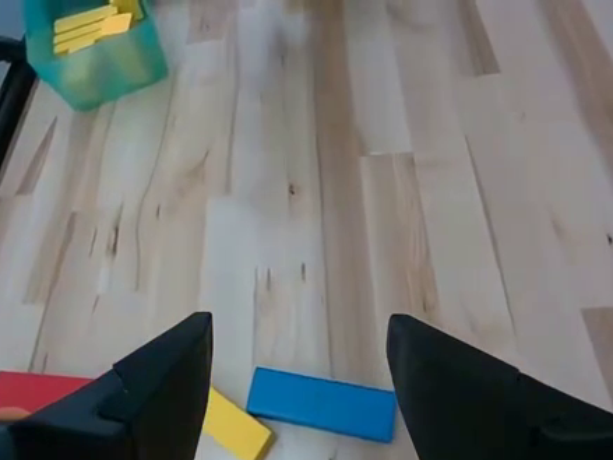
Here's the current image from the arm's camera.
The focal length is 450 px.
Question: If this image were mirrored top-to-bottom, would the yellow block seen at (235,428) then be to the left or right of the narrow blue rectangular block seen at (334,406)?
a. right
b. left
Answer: b. left

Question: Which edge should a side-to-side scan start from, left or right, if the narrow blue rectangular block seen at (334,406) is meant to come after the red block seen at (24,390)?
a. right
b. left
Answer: b. left

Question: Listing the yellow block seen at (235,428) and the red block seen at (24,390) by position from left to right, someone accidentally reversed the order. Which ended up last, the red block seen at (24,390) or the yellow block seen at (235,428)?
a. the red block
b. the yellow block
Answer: a. the red block

